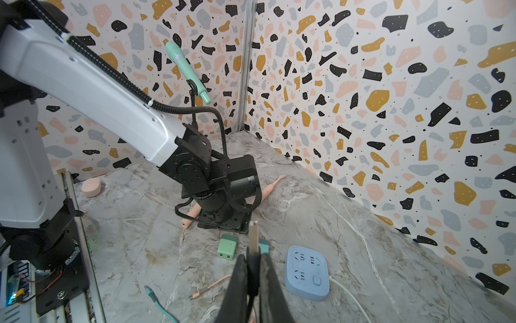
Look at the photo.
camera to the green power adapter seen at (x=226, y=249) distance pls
About 17.2 inches.
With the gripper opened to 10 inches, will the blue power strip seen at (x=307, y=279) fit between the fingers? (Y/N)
Y.
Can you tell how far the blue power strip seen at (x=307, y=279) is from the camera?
About 15.8 inches.
